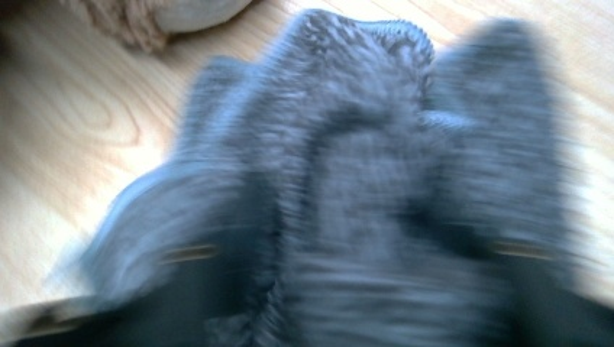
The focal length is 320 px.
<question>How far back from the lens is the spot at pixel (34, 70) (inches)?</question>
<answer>5.0 inches</answer>
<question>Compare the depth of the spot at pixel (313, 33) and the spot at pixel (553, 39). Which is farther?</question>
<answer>the spot at pixel (553, 39)</answer>
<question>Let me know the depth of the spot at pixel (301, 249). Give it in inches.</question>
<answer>3.4 inches</answer>
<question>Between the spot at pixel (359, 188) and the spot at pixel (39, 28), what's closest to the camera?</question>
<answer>the spot at pixel (359, 188)</answer>
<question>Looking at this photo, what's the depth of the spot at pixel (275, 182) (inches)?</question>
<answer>3.6 inches</answer>
